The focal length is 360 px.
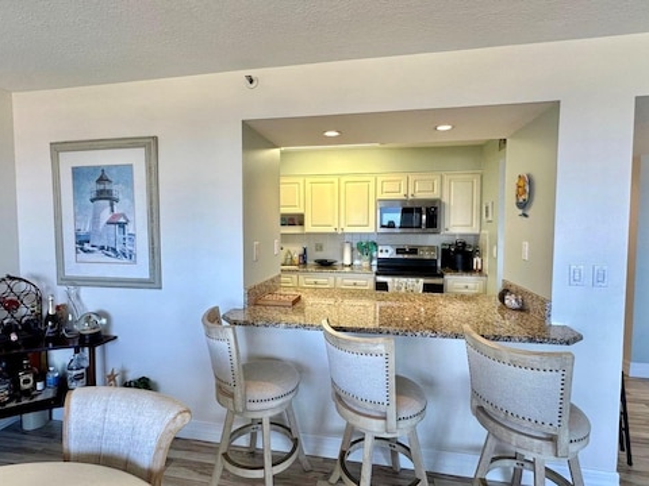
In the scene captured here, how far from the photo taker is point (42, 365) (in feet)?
8.23

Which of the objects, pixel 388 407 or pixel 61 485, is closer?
pixel 61 485

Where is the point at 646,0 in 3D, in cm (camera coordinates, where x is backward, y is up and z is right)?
(-155, 102, 135)

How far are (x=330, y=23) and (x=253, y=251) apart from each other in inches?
56.7

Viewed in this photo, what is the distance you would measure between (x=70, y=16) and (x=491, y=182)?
12.4 ft

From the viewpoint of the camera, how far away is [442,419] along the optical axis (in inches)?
84.1

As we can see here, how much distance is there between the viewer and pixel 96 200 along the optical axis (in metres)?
2.46

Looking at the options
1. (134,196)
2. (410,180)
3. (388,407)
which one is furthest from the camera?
(410,180)

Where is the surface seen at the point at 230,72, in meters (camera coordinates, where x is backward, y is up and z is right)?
(-2.24, 1.06, -0.59)

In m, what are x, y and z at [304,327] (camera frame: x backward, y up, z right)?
(-2.00, -0.47, -0.11)

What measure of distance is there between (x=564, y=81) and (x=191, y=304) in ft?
8.28

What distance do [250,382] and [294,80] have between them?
5.70 feet

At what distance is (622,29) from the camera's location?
1.78 meters

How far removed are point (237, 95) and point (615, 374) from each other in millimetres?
2659

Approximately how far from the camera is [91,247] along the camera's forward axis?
249 centimetres

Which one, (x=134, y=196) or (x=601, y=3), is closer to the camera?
(x=601, y=3)

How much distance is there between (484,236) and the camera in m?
4.26

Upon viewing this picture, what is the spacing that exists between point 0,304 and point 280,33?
247 centimetres

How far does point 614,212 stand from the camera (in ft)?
6.32

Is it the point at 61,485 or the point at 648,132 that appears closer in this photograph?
the point at 61,485

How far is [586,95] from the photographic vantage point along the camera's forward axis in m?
1.91

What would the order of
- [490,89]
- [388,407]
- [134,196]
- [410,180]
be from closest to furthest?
[388,407] → [490,89] → [134,196] → [410,180]

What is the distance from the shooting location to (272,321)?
2.08 metres
